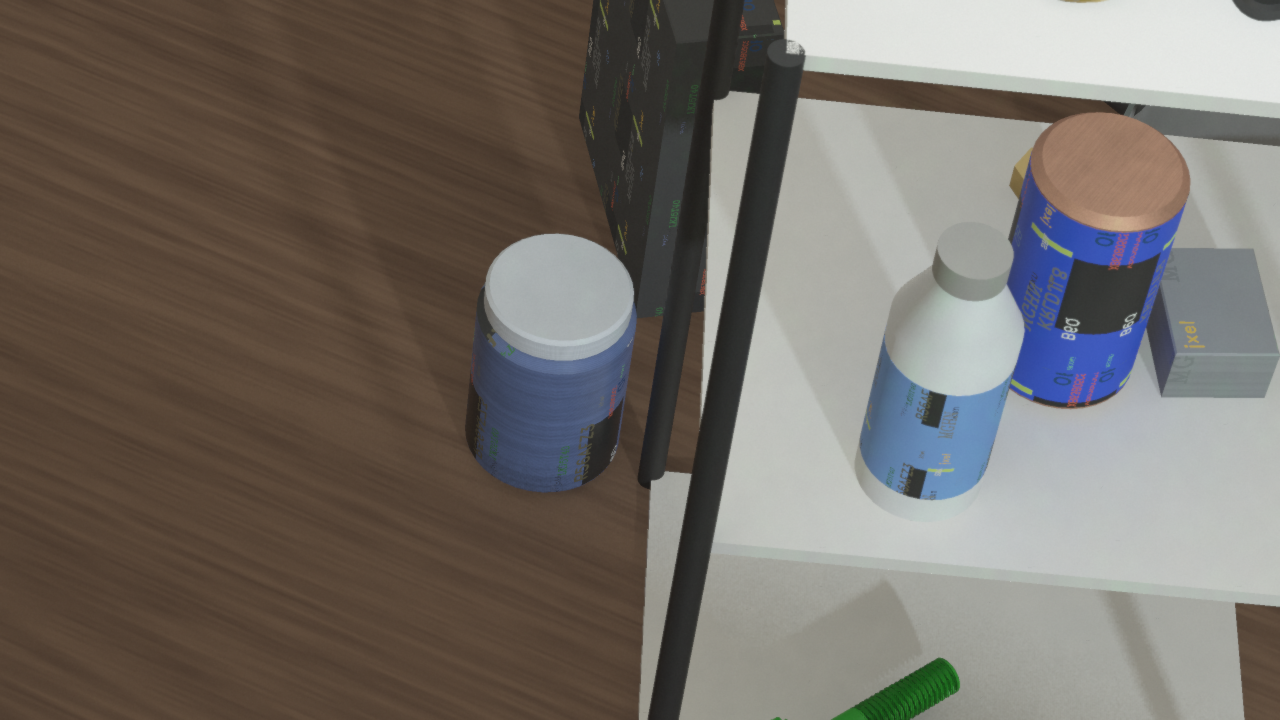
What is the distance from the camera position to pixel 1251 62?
124.1 centimetres

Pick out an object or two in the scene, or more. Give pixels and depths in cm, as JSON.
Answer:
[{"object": "bolt", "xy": [907, 694], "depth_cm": 170.5}, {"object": "jar", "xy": [550, 363], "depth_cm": 173.2}]

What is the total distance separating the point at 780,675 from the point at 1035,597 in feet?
0.475

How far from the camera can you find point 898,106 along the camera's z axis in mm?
2018

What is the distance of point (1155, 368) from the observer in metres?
1.520

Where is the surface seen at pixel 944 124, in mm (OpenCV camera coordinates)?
(139, -108, 1604)

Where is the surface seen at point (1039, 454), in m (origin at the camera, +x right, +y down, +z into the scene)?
(0.169, 0.040, 1.485)

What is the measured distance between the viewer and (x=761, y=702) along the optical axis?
1733mm

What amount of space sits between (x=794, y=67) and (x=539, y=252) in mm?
551

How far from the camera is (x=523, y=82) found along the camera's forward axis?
2001 millimetres

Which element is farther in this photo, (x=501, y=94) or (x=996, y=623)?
(x=501, y=94)

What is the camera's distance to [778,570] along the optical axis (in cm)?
178.6

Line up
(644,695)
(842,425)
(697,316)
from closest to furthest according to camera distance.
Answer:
1. (842,425)
2. (644,695)
3. (697,316)

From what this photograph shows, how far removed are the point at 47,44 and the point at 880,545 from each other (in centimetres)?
73.6

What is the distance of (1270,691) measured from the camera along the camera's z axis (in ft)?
5.832

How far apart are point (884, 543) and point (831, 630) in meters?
0.325

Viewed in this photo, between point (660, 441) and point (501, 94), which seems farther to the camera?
point (501, 94)

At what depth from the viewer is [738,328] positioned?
132.4 cm
